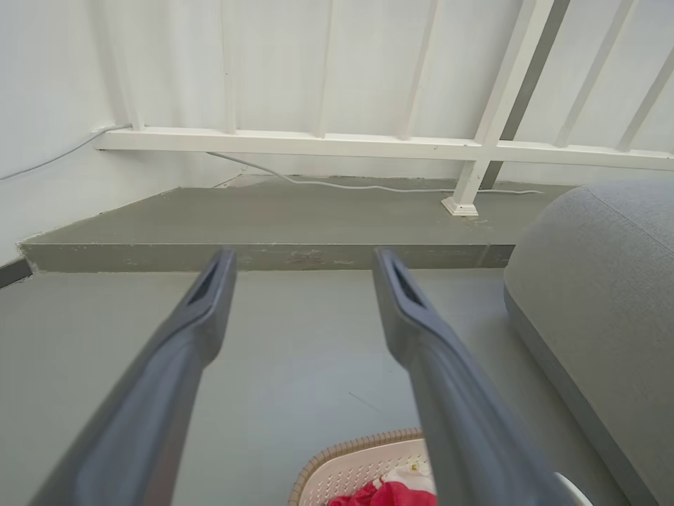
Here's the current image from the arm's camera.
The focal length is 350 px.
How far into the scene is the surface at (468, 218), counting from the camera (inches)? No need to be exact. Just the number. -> 36
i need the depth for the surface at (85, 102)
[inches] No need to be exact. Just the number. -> 23
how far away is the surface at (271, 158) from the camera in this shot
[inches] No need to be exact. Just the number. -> 37
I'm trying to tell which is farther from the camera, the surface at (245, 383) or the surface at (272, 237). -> surface at (272, 237)
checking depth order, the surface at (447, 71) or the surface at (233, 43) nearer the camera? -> surface at (233, 43)
